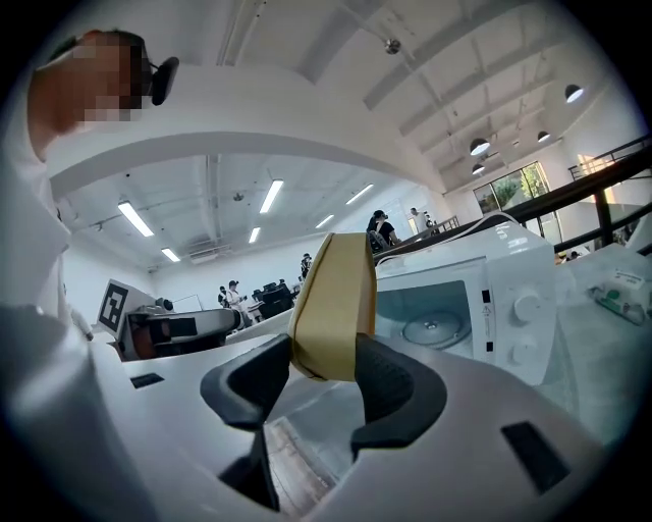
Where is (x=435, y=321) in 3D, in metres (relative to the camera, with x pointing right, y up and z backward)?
(0.338, -0.195, -0.391)

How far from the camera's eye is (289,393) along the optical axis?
1.027ft

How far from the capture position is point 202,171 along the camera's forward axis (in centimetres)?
218.4

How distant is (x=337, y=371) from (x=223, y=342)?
141 millimetres

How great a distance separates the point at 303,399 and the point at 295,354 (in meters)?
0.379

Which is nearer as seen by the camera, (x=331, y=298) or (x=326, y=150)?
(x=331, y=298)

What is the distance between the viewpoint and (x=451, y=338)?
0.295 meters

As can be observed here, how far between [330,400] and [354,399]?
0.209 ft

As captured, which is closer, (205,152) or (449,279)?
(449,279)

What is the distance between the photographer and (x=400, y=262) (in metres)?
0.426

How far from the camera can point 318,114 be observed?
1399mm

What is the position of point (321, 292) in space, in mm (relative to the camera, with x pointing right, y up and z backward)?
(-2, -24, -106)

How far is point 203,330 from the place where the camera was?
12.6cm

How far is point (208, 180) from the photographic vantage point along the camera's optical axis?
2.485m

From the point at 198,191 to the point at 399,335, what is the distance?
3982 mm

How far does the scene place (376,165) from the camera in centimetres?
205.1

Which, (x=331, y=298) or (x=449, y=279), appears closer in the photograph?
(x=331, y=298)

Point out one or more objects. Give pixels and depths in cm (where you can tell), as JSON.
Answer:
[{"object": "tan shell", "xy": [331, 306], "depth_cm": 9.9}, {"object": "glass turntable", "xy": [433, 328]}]
